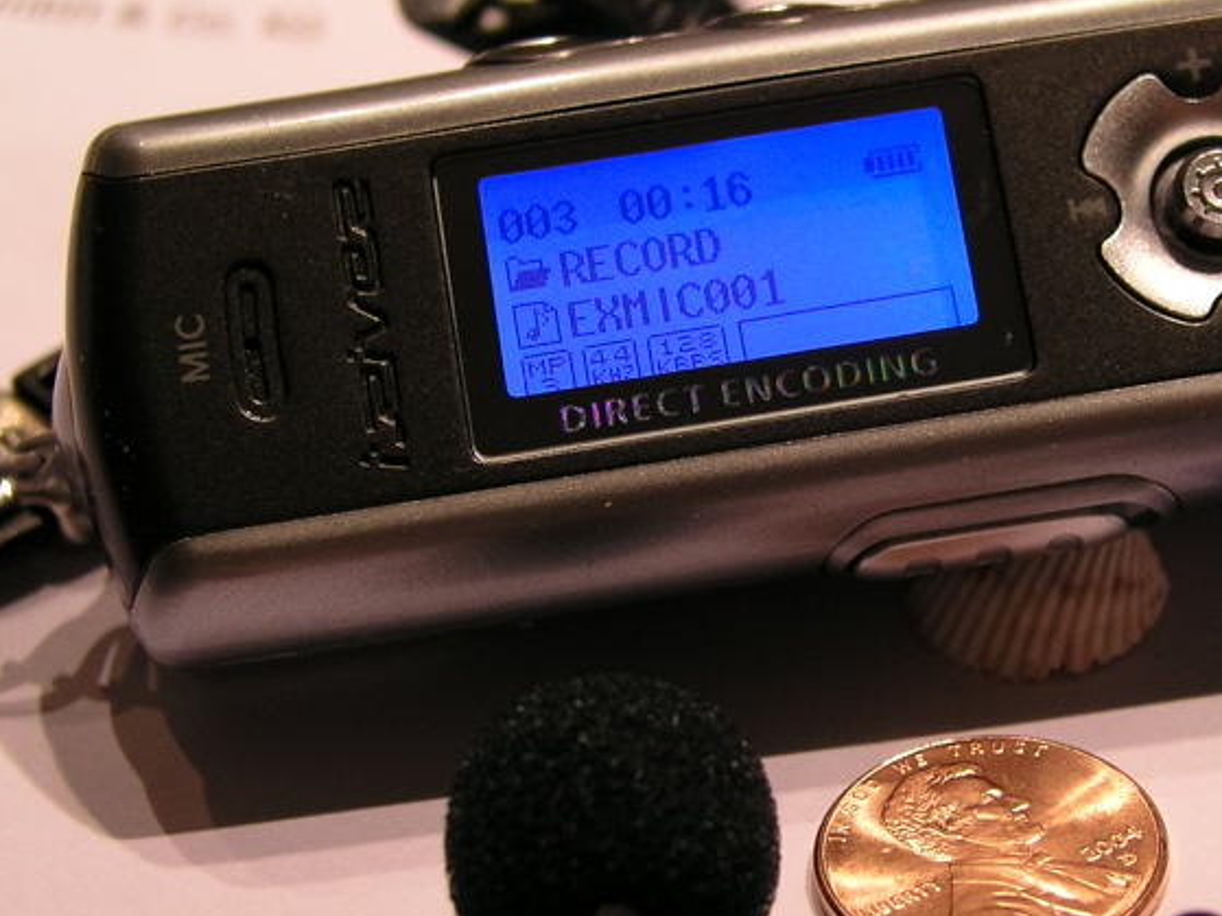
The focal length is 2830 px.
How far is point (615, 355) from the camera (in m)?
0.163
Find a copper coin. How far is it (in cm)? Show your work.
Position in the image: (991, 860)
Edge pixels: (816, 860), (1166, 855)
Size in pixels = √((1166 - 816)² + (860 - 855)²) = 350 px
Real size ≈ 1.9 cm
Depth = focal length × real size / size in pixels = 2830 × 1.9 / 350 = 15.4 cm
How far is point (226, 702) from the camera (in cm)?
17.3
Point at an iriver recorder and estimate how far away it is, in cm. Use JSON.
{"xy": [809, 298], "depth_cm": 16.4}
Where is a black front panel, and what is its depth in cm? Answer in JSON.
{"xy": [1041, 296], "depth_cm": 16.4}
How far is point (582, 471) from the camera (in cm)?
16.1
